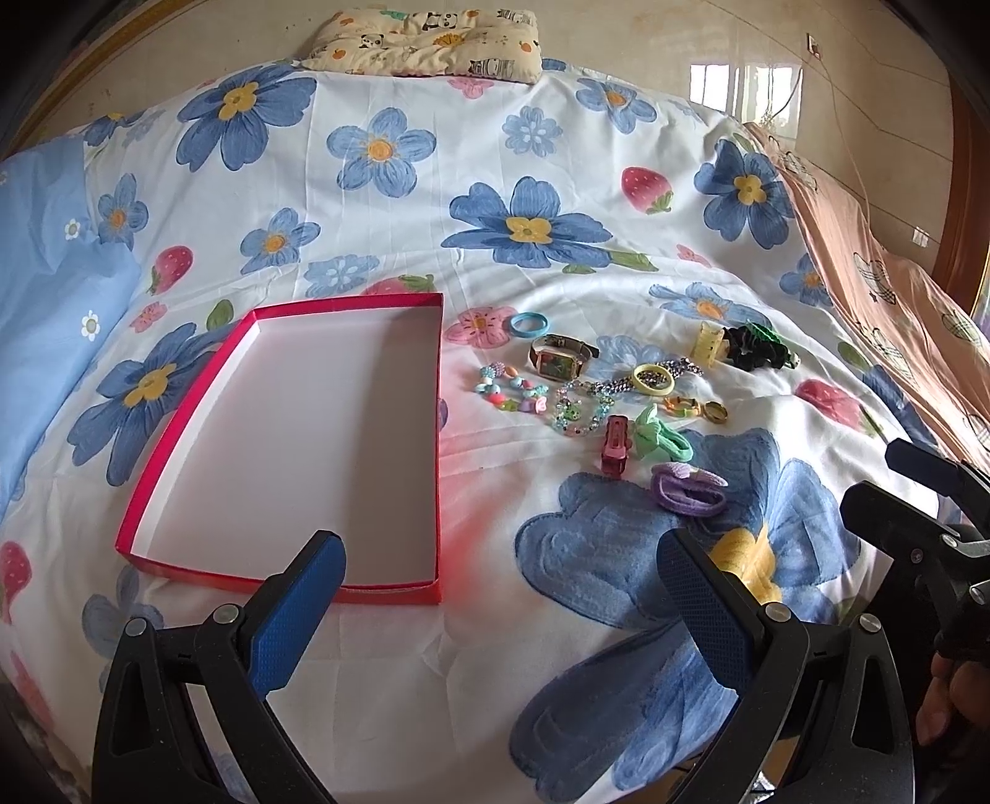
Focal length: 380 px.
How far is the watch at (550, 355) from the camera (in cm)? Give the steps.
Physical size: about 5.0 cm
Edges: (530, 351), (584, 364)
Apparent size = sqrt((584 - 530)^2 + (364 - 351)^2) = 56 px
Distance from the camera = focal length * physical size / apparent size = 380 * 5.0 / 56 = 33.9 cm
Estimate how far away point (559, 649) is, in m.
0.146
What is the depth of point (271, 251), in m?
0.494
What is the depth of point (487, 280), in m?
0.459
